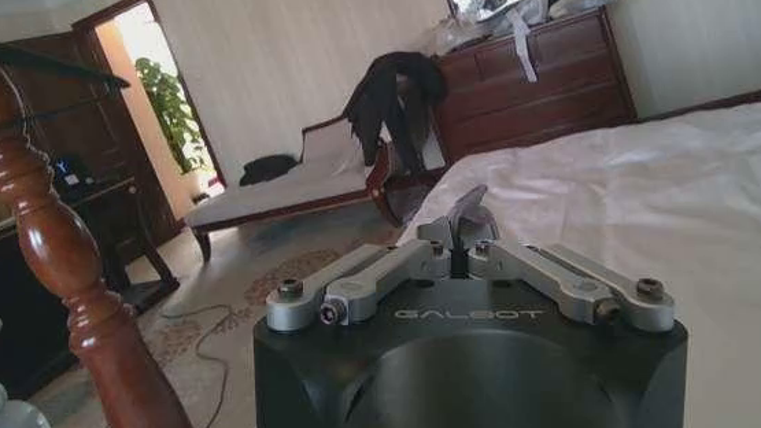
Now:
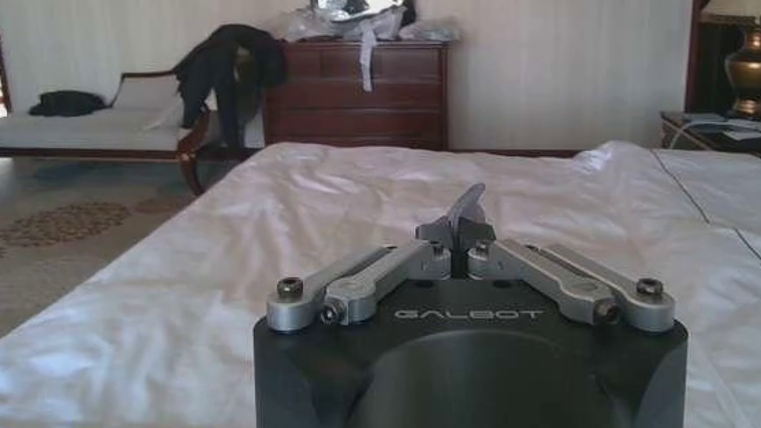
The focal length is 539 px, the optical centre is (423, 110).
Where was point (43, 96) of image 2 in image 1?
[246, 167]
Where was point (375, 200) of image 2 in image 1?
[591, 197]
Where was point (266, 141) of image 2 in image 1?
[446, 159]
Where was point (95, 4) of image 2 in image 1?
[265, 74]
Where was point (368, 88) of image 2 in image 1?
[532, 78]
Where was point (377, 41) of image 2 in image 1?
[529, 28]
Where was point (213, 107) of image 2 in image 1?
[388, 139]
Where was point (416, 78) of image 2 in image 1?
[581, 54]
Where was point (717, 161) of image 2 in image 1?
out of view
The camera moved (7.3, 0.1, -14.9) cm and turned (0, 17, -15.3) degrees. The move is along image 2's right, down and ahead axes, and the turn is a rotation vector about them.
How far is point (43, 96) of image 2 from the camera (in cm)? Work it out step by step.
Same point in image 1: (246, 167)
Lens distortion: small
With the camera's turn undone = (246, 167) rotated by (0, -17, 15.3) degrees = (34, 96)
Disparity in x = 34 - 43 = -9 px, too small to triangulate
Estimated depth ≈ 380.1 cm
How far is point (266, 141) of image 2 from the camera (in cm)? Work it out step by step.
Same point in image 1: (446, 159)
Lens distortion: small
With the camera's turn undone = (446, 159) rotated by (0, -17, 15.3) degrees = (270, 143)
Disparity in x = 270 - 266 = 4 px, too small to triangulate
Estimated depth ≈ 341.4 cm
